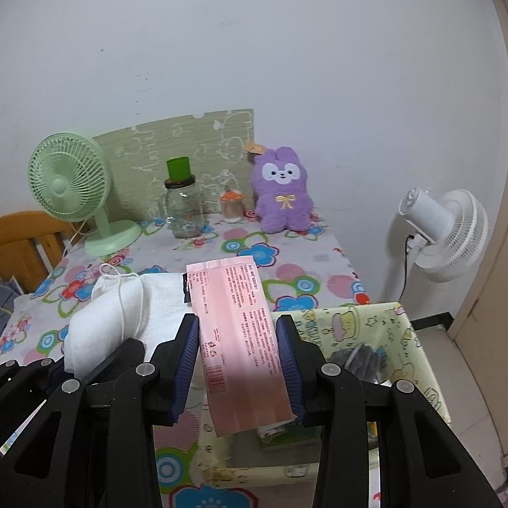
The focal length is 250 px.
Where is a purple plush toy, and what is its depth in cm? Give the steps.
Location: (279, 178)
Edges: (257, 194), (306, 186)
Apparent size = sqrt((306 - 257)^2 + (194 - 186)^2) = 50 px
Real size: about 11.9 cm
Depth = focal length * real size / apparent size = 250 * 11.9 / 50 = 59.5 cm
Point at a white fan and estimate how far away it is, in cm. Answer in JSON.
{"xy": [452, 226], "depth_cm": 49.6}
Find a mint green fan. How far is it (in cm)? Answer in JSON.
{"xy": [67, 170], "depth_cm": 41.1}
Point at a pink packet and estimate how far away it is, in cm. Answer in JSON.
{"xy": [247, 394], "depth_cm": 10.5}
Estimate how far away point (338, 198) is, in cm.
68.9
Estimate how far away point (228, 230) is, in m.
0.614
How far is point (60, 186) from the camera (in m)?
0.421
